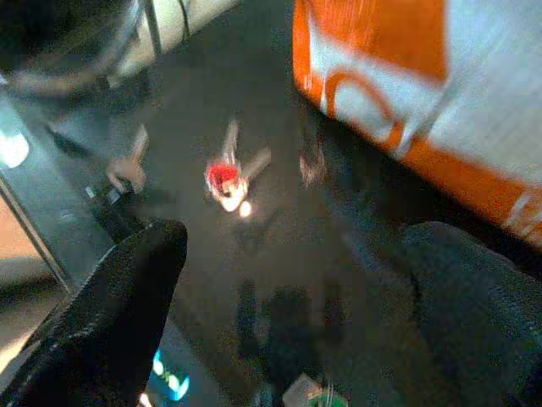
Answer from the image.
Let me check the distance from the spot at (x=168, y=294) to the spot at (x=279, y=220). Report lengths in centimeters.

12.3cm.

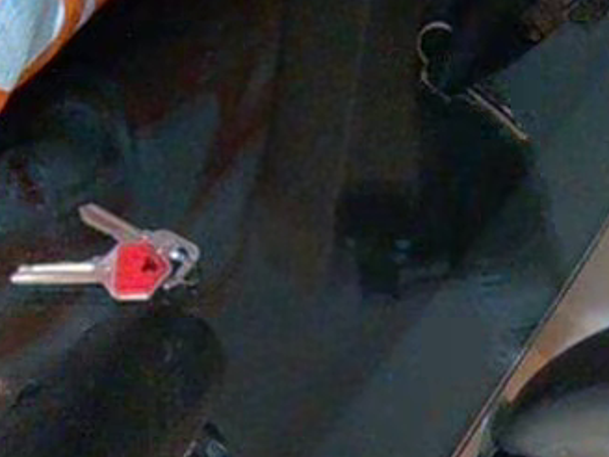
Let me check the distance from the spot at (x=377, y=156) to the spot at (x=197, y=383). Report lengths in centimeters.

19.6cm.

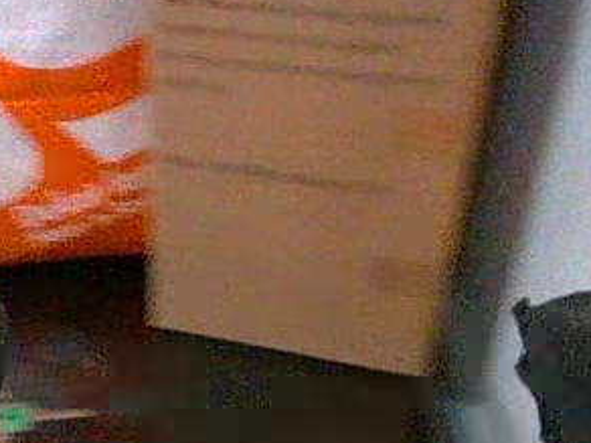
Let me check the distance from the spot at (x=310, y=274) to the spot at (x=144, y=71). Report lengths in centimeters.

15.4cm.

